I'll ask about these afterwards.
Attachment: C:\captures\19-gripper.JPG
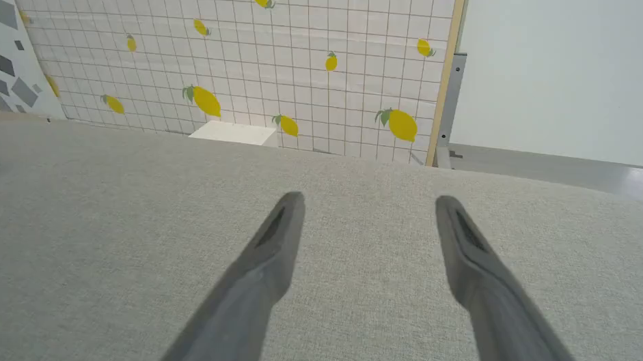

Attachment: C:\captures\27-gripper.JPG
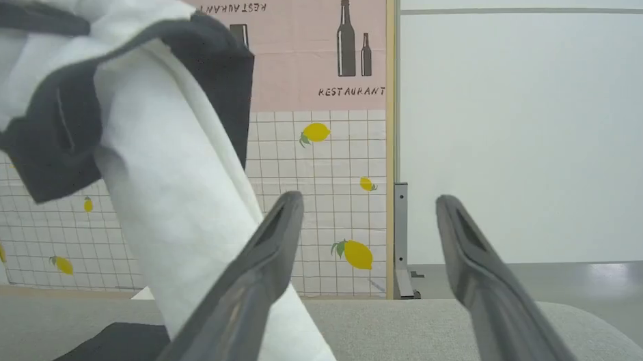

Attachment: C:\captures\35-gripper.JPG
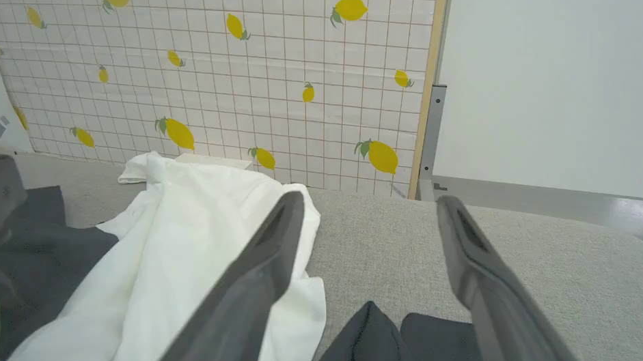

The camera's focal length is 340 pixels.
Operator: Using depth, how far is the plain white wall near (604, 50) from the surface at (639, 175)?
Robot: 42.6 cm
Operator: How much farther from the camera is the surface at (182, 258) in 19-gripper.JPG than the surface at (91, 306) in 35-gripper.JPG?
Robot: 7.3 cm
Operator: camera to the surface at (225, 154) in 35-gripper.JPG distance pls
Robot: 103.2 cm
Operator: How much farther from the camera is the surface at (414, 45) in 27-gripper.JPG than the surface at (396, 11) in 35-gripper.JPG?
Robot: 26.8 cm
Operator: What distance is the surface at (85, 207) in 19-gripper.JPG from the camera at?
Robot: 36.6 cm
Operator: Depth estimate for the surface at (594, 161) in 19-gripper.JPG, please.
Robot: 102.4 cm
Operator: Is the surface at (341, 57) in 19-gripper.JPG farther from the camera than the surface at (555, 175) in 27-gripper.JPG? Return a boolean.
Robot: False
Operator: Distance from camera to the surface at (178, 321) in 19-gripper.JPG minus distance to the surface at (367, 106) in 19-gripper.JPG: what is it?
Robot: -67.8 cm
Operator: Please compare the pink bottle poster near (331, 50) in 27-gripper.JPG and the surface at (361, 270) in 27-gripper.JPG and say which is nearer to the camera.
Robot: The pink bottle poster near (331, 50) in 27-gripper.JPG
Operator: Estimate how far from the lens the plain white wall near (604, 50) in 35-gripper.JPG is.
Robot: 81.1 cm
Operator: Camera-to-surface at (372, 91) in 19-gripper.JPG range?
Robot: 90.2 cm
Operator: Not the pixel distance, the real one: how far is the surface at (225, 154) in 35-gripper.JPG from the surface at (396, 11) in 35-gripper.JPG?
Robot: 62.2 cm
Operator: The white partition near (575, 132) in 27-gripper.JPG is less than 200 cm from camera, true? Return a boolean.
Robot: True
